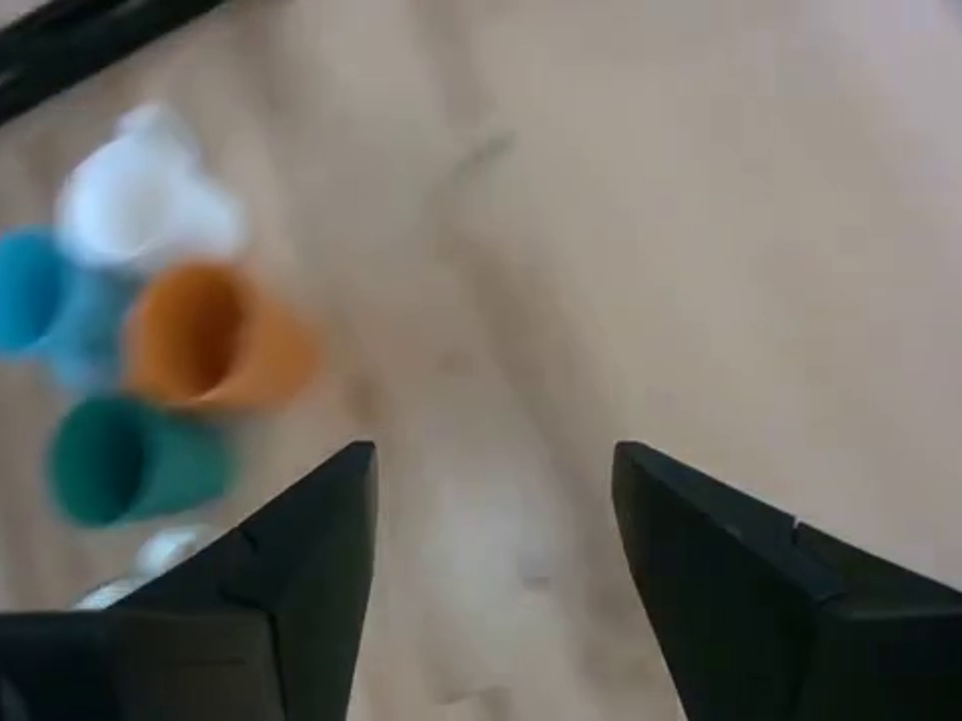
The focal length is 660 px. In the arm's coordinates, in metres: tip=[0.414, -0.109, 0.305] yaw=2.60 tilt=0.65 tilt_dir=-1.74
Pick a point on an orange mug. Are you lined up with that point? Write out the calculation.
Orange mug: at (213, 335)
Going straight down, the gripper lands at: (602, 502)
Gap right in the picture ≈ -0.248 m
Gap up in the picture ≈ 0.110 m
Picture right, in the arm's axes = (cos(yaw), sin(yaw)) = (cos(2.60), sin(2.60)) = (-0.857, 0.516)
Picture up, in the arm's axes = (-sin(yaw), cos(yaw)) = (-0.516, -0.857)
Move = gap right × picture right + gap up × picture up = -0.248 × (-0.857, 0.516) + 0.110 × (-0.516, -0.857) = (0.156, -0.222) m
New position = tip + move = (0.414, -0.109) + (0.156, -0.222) = (0.570, -0.331) m
Length of the move = √(0.156² + (-0.222)²) = 0.271 m
Lined up (within 0.02 m)? 0.271 ≥ 0.02, so no
